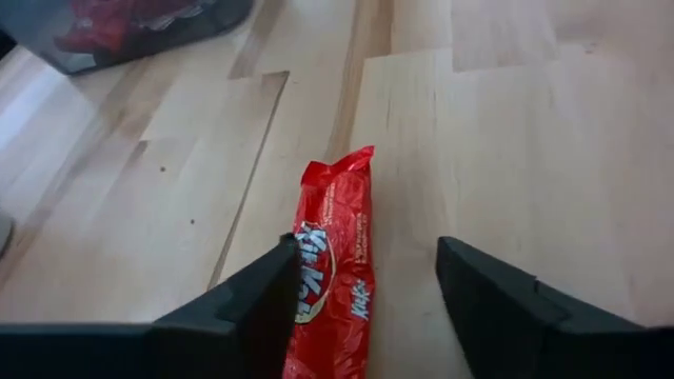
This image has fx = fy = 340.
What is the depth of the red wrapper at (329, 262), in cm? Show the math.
Actual span ~ 1.9 cm
Edge pixels: (301, 260), (371, 265)
Span in pixels = sqrt((371 - 301)**2 + (265 - 260)**2) = 70 px
Distance = focal length * actual span / span in pixels = 340 * 1.9 / 70 = 9.2 cm
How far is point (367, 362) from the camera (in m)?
0.090
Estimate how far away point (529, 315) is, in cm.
6.3
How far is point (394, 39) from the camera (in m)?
0.159
